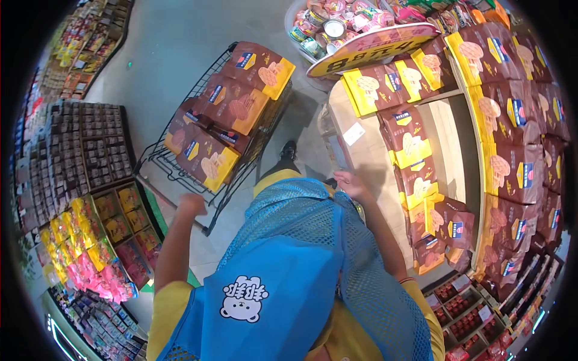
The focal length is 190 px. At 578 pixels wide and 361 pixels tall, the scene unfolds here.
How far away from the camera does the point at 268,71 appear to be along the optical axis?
0.601 m

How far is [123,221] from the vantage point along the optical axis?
1.248 m

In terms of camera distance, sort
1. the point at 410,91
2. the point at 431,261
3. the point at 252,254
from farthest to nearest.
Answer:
the point at 431,261
the point at 410,91
the point at 252,254

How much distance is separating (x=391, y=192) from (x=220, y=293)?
743mm

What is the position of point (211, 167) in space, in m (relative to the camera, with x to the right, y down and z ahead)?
(-0.306, -0.075, 0.647)

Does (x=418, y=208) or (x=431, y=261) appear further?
(x=431, y=261)

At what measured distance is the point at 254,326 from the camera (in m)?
0.147

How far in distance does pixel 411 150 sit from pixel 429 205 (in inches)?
9.73

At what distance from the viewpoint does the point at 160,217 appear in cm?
166.6

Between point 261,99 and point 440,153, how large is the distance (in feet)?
2.371

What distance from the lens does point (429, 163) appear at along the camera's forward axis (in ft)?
2.009

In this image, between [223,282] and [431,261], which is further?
[431,261]

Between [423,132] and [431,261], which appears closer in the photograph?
[423,132]

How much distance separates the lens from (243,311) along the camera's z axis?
162 mm

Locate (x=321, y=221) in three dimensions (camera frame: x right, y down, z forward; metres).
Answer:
(0.048, 0.058, 0.320)

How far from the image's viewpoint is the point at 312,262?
9.11 inches

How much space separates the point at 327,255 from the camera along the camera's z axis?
24.6 centimetres

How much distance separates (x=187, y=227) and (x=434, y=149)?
0.900 meters

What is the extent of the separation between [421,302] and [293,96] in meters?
1.470

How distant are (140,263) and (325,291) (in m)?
2.169

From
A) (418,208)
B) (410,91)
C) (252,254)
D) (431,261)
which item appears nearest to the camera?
(252,254)

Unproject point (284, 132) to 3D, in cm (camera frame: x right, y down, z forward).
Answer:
(-6.9, -43.7, 141.8)

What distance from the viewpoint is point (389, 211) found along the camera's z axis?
741 mm
